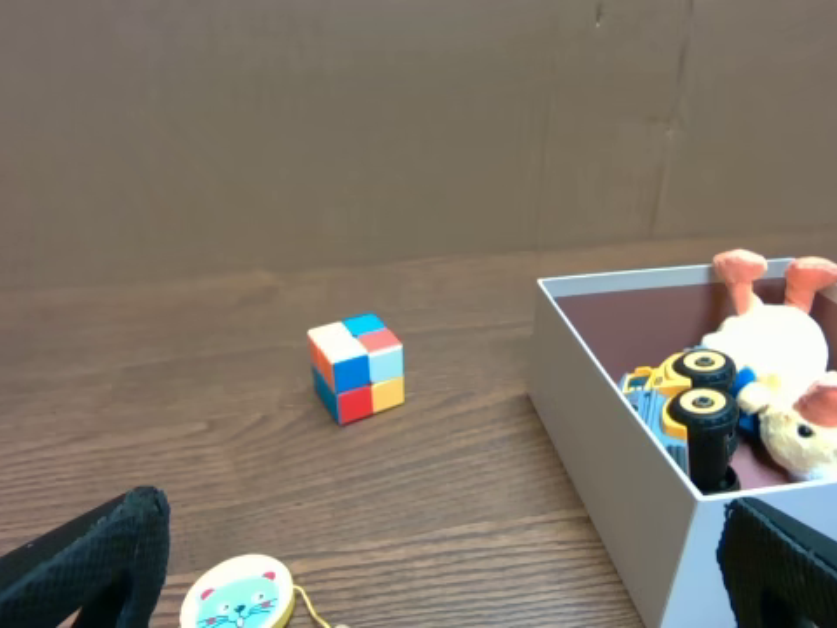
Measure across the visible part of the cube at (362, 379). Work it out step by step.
Actual size ≈ 6.8 cm
Endpoints: (345, 319), (372, 414)
Size in the image = √((372 − 345)² + (414 − 319)²) = 99 px
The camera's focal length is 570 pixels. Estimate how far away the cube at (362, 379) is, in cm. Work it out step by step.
Depth = focal length × actual size / size in the image = 570 × 6.8 / 99 = 39.2 cm
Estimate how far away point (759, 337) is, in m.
0.354
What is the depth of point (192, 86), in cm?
50.3
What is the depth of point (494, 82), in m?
0.552
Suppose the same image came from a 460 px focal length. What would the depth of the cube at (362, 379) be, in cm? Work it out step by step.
Depth = focal length × actual size / size in the image = 460 × 6.8 / 99 = 31.6 cm
